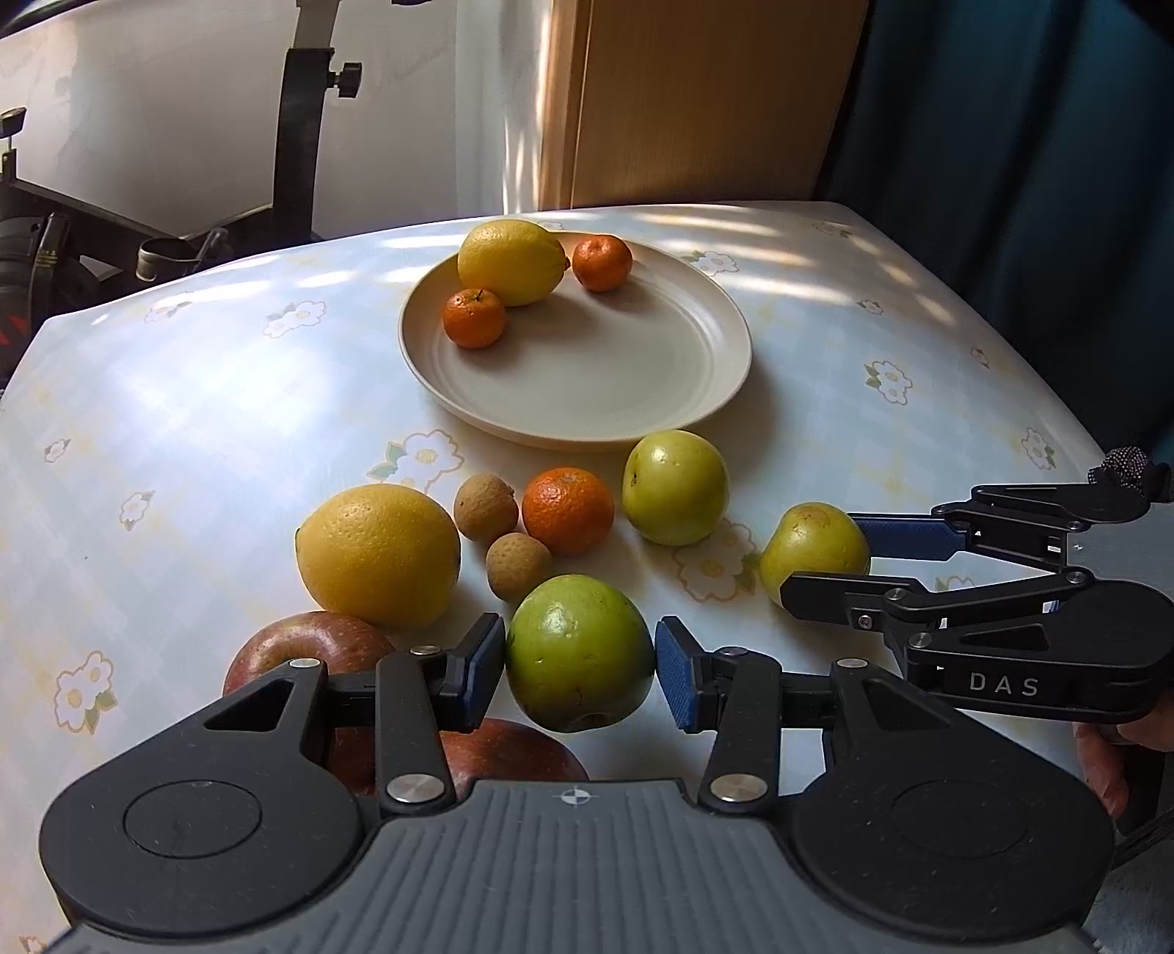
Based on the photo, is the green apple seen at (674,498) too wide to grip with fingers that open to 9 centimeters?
no
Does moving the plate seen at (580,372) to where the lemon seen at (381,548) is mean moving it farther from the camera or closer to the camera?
closer
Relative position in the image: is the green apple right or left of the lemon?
right
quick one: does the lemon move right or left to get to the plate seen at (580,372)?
right
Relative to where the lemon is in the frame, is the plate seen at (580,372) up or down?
up
